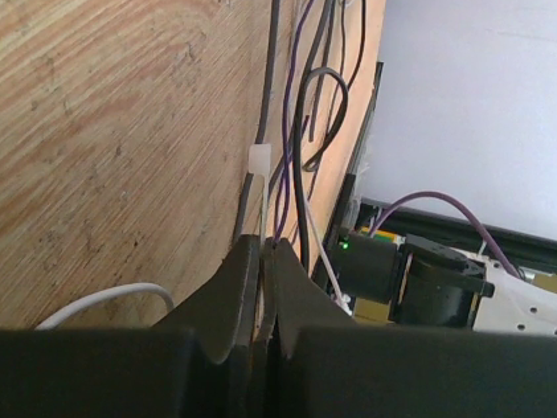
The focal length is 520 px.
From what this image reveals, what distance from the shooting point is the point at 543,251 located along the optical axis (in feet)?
2.769

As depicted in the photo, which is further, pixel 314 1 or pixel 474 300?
pixel 474 300

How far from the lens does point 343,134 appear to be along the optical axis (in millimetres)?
470

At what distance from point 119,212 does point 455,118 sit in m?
0.692

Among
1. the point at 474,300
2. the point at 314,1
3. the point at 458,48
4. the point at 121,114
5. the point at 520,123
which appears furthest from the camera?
the point at 520,123

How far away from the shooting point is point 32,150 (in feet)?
0.251

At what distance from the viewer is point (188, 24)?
118 mm

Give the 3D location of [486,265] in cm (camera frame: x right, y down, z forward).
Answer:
(18.9, 5.1, 48.1)

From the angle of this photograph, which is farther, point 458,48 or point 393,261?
point 458,48

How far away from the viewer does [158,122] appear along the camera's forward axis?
115mm

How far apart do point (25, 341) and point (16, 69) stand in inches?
1.94

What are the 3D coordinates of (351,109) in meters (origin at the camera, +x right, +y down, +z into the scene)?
(0.067, -0.093, 0.480)

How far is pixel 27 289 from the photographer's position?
0.273 feet

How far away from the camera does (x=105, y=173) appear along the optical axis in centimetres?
9.8

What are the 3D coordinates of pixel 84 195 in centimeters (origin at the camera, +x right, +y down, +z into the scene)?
(-3.5, -0.3, 9.3)

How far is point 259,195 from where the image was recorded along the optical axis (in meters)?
0.216

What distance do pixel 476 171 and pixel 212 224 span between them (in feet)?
2.260

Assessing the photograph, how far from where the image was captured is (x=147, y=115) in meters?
0.109

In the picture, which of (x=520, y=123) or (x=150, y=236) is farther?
(x=520, y=123)

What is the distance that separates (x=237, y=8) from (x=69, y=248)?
8.8 centimetres

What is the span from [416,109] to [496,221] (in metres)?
0.242

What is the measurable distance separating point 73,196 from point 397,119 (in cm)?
70.9

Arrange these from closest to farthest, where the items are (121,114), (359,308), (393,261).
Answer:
(121,114) < (393,261) < (359,308)
